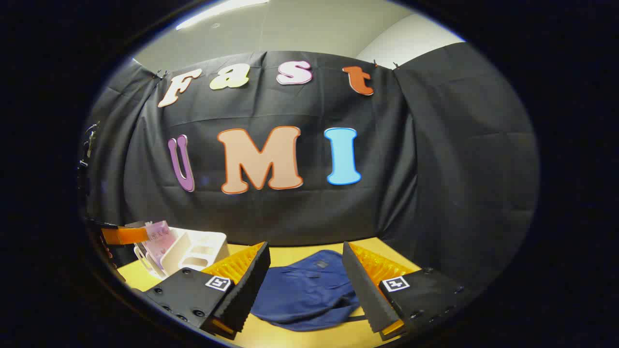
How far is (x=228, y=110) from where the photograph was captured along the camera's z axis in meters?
0.58

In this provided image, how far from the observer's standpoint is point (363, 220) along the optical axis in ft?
2.43

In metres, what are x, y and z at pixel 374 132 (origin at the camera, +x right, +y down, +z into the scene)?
(0.335, -0.269, 0.724)

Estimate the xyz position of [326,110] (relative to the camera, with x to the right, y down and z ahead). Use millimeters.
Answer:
(78, -363, 663)

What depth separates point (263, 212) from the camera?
2.162ft

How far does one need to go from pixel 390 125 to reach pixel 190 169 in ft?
3.45

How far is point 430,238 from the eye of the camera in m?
0.67

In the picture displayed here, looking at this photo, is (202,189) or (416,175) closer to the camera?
(202,189)

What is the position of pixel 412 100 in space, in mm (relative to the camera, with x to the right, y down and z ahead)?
(653, -560, 697)

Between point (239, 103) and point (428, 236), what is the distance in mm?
1333

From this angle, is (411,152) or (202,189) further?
(411,152)

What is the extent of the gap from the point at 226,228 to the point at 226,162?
36.2cm

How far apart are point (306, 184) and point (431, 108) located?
0.87m

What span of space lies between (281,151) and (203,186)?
1.368 ft

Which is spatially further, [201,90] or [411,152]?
[411,152]

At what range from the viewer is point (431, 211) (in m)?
0.67

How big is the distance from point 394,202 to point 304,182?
518 mm

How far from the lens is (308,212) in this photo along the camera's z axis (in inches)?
27.22

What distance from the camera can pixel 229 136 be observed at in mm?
594

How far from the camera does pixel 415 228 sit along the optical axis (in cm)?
78.7

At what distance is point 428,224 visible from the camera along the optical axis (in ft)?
2.26
